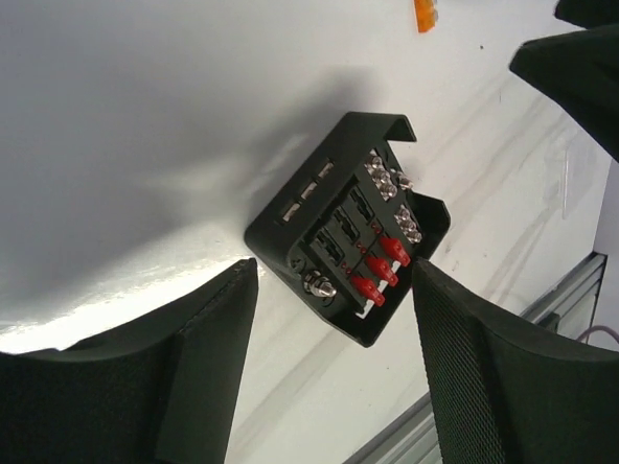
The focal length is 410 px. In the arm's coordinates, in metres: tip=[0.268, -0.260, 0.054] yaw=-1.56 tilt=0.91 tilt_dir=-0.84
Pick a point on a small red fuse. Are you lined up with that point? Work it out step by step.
Small red fuse: pixel (363, 285)
Where the gripper would land if lowered straight down: (285, 248)
Offset right in the image ≈ 0.039 m
Offset up in the image ≈ -0.028 m
Image right, in the arm's axes = (cos(yaw), sin(yaw)) = (cos(-1.56), sin(-1.56)) = (0.011, -1.000)
Image up, in the arm's axes = (-sin(yaw), cos(yaw)) = (1.000, 0.011)
Move = offset right × image right + offset up × image up = 0.039 × (0.011, -1.000) + (-0.028) × (1.000, 0.011) = (-0.028, -0.039) m
Target = tip + move = (0.268, -0.260) + (-0.028, -0.039) = (0.240, -0.299) m
Distance to move = √((-0.028)² + (-0.039)²) = 0.048 m
Lined up (within 0.02 m)? 0.048 ≥ 0.02, so no
